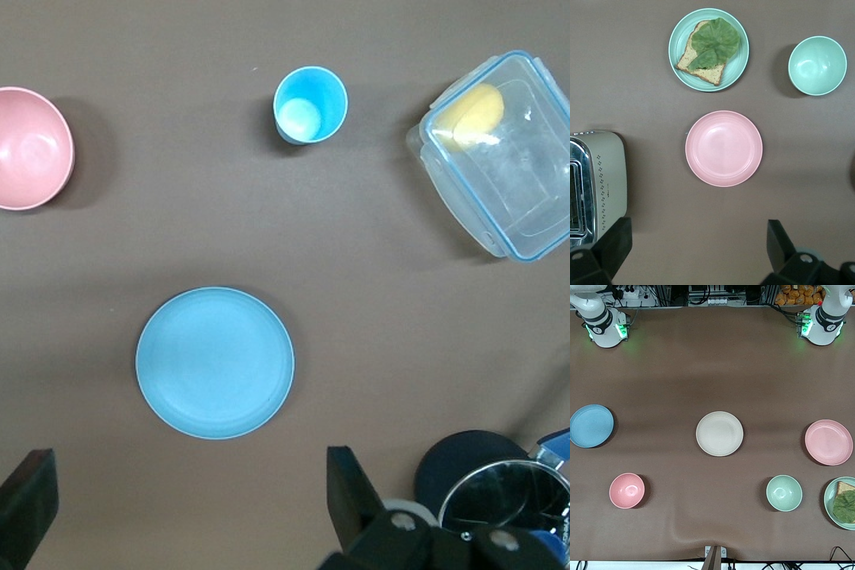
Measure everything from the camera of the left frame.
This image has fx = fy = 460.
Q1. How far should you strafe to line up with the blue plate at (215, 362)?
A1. right 0.4 centimetres

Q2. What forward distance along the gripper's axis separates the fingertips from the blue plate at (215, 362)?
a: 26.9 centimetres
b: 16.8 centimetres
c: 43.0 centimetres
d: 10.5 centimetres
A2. c

